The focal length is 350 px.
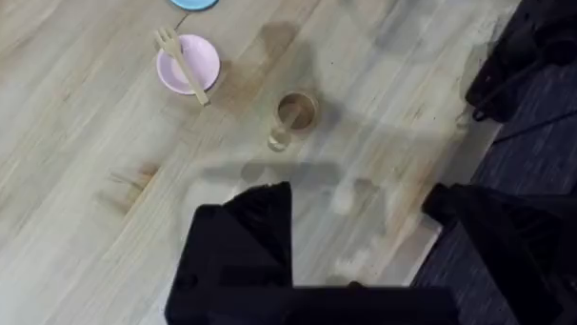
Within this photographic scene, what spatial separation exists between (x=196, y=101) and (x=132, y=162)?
0.112m

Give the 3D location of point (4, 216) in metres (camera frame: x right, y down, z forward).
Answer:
(-0.342, 0.065, 0.420)

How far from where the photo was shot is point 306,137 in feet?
1.524

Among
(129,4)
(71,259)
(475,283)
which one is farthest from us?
(475,283)

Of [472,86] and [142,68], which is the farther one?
[472,86]

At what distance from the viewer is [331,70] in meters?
0.478

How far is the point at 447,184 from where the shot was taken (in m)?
0.481

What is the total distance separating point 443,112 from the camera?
0.490m

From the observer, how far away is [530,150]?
127.6 centimetres

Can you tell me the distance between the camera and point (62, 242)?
16.66 inches

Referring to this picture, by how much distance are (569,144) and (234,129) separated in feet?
4.627

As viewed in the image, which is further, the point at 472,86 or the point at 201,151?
the point at 472,86

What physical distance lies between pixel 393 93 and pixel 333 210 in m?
0.183

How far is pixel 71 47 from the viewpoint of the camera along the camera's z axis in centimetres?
44.8

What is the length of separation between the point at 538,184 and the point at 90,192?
4.699 ft

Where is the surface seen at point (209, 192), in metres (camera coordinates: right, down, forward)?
(-0.101, 0.038, 0.446)

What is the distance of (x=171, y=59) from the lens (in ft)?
1.488

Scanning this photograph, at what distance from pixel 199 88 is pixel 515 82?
16.37 inches

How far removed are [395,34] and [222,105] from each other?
0.868ft

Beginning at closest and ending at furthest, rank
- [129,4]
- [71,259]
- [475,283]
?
1. [71,259]
2. [129,4]
3. [475,283]

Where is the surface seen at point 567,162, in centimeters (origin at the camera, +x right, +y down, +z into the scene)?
(104.8, 0.0, 128.7)

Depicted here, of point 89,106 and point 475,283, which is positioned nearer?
point 89,106

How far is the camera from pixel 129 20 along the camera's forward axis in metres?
0.458
